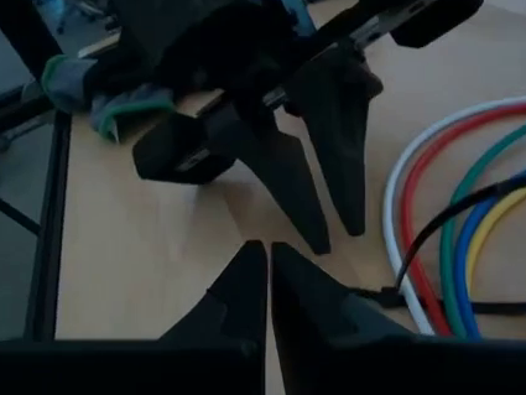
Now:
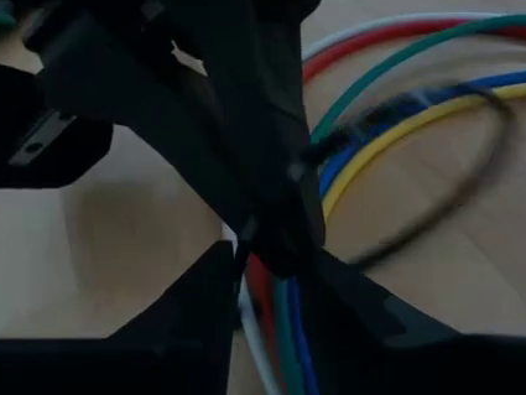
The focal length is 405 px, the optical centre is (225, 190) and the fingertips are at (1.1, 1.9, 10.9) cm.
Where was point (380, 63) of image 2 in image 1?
[505, 134]
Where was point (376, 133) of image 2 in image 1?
[507, 191]
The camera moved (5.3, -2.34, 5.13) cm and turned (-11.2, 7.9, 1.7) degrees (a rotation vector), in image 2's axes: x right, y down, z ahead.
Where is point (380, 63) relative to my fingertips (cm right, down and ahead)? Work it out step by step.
Match in image 1: (505, 134)
Lens distortion: small
Without the rotation = (505, 134) rotated by (11.2, -7.9, -1.7) degrees = (437, 51)
Shift in x = 437 - 380 = 57 px
Pixels from centre = 437 - 225 = 212 px
Depth = (focal length * move right - pixels from centre * move ahead) / shift = (405 * 5.3 - 212 * 5.13) / 57 = (2146.5 - 1087.56) / 57 = 1058.94 / 57 = 18.6 cm
Right of the camera = (x - centre x) * depth / focal length = (380 - 225) * 18.6 / 405 = 7.1 cm
Down from the camera = (y - centre y) * depth / focal length = (63 - 190) * 18.6 / 405 = -5.8 cm
Offset = (right, down, depth) - fingertips = (7.1, -5.8, 18.6) - (1.1, 1.9, 10.9) = (6.0, -7.7, 7.7) cm
Between the fingers? no
